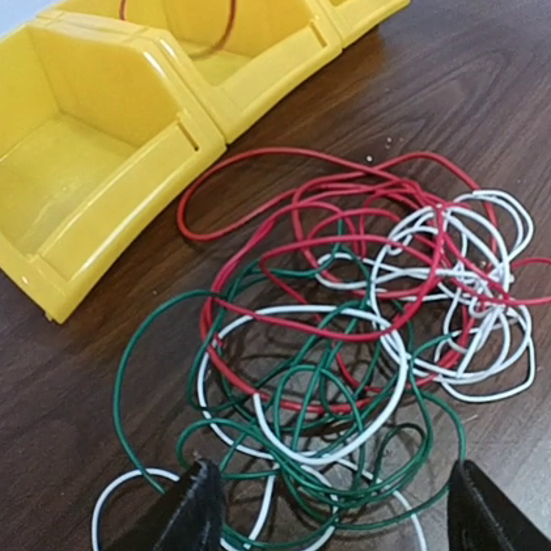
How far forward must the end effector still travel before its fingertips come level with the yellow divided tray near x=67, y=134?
20.7 cm

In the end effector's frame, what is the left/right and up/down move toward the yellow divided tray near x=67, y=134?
left by 18.5 cm, then up by 5.6 cm

